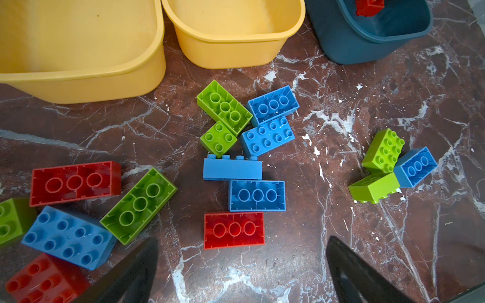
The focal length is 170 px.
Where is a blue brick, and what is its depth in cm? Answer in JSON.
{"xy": [64, 234], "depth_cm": 15.3}
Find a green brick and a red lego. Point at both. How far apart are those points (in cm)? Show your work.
Green brick: pixel (127, 219), depth ≈ 16.6 cm
Red lego: pixel (231, 229), depth ≈ 18.4 cm
Gap in the image plane ≈ 10.2 cm
Depth gap = 18.4 − 16.6 = 1.8 cm
Total distance = √(gap in the image plane² + depth gap²) = √(10.2² + 1.8²) = 10.4 cm
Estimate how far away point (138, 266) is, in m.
0.078
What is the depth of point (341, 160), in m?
0.249
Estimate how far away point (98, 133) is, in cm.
19.3
